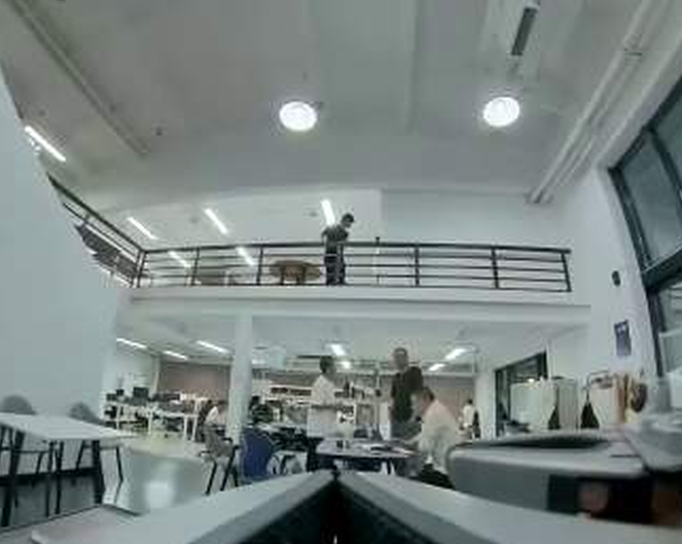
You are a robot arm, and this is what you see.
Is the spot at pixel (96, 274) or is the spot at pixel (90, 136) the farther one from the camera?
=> the spot at pixel (90, 136)
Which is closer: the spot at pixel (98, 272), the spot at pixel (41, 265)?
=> the spot at pixel (41, 265)
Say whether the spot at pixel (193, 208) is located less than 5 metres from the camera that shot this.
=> no
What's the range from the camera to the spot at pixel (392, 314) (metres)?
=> approximately 4.5 metres
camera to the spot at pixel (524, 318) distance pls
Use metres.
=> approximately 4.3 metres
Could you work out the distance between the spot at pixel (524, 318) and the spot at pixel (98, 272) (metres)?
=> approximately 5.5 metres
